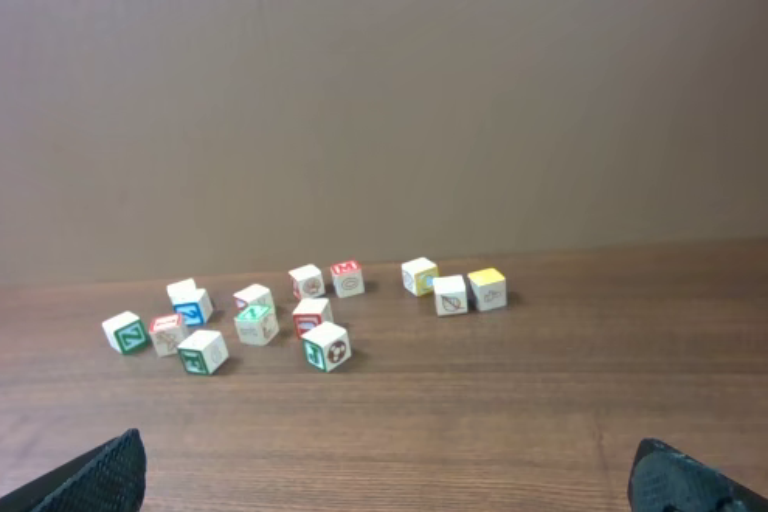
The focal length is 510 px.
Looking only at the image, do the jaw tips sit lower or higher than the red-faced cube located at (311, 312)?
In the image, the jaw tips appear lower than the red-faced cube located at (311, 312).
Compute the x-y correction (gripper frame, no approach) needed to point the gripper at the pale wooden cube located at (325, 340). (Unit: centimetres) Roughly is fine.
It's 6 centimetres to the left and 16 centimetres down.
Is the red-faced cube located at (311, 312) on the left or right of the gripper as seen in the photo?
Confirmed: left.
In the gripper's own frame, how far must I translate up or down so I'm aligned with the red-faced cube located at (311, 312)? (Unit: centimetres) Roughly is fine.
The TCP, moving up or down in the tool frame to center on the red-faced cube located at (311, 312), needs to go 16 centimetres down.
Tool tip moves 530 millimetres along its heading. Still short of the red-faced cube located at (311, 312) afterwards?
no
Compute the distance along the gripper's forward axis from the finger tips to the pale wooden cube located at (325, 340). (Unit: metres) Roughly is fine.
0.31 metres more.
